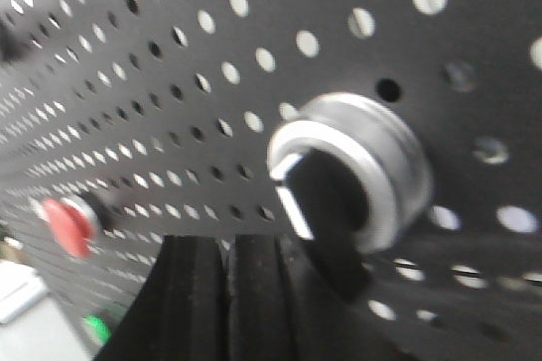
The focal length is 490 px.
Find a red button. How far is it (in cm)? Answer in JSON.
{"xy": [70, 227], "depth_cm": 27.0}
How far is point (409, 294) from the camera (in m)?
0.136
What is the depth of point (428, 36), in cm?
9.7
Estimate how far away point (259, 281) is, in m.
0.091
